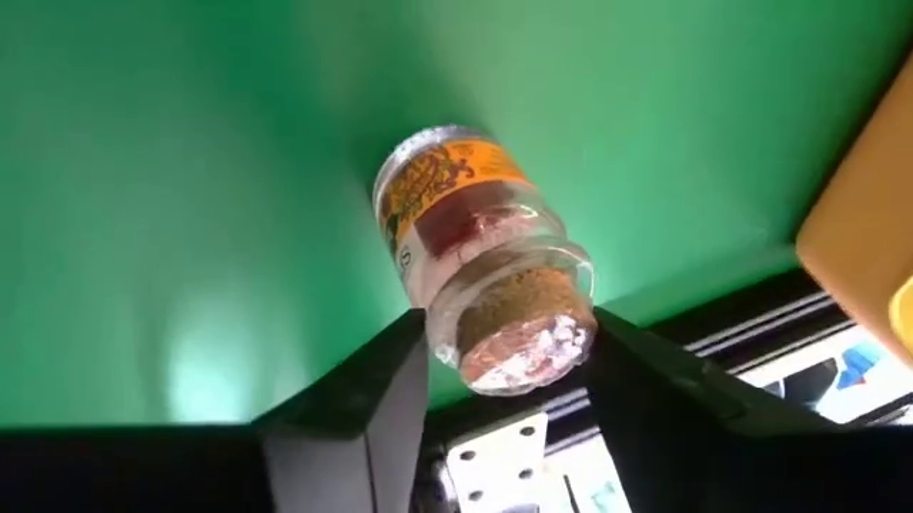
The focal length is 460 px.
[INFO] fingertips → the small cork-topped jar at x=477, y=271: 22 mm.
